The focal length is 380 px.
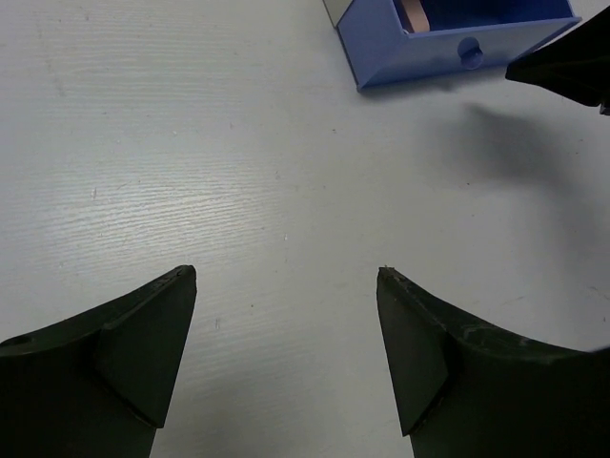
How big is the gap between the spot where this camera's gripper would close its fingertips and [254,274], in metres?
0.137

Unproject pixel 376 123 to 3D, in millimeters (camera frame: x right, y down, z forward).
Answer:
(73, -101, 348)

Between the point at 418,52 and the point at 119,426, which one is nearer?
the point at 119,426

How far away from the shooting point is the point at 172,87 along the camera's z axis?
0.284 meters

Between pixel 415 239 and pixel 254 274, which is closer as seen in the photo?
pixel 254 274

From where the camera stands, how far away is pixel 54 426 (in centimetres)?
6.7

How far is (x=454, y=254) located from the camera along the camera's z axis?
0.355 m

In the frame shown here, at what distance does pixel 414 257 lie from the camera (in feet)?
1.108

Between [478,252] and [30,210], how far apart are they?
37.4cm

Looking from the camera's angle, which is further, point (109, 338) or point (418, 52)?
point (418, 52)

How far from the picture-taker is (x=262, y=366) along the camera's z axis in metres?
0.273

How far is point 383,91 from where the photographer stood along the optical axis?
1.174ft

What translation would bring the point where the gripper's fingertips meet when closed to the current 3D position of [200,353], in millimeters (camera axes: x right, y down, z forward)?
(-62, 67, 110)

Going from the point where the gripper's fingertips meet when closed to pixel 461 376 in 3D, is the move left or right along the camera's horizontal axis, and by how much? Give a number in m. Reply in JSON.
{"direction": "right", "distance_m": 0.037}

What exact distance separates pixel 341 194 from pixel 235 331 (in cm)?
14.2

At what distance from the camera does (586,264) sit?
1.381 ft

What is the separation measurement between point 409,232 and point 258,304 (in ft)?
0.505

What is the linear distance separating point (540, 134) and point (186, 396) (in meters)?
0.460

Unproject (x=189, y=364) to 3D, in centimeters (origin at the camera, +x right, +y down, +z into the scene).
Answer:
(-7.5, 9.0, 25.6)

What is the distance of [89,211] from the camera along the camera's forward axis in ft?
0.819

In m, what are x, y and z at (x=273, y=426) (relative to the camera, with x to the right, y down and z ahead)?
(-0.018, 0.140, 0.268)

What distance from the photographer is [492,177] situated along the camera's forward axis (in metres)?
0.390

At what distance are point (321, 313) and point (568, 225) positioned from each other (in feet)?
1.061

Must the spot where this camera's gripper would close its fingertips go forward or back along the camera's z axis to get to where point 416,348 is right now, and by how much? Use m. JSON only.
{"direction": "back", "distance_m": 0.051}

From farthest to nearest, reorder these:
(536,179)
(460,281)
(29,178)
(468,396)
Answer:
(536,179), (460,281), (29,178), (468,396)

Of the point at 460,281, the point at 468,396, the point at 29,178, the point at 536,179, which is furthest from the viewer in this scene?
the point at 536,179

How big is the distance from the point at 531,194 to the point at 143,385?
0.437 m
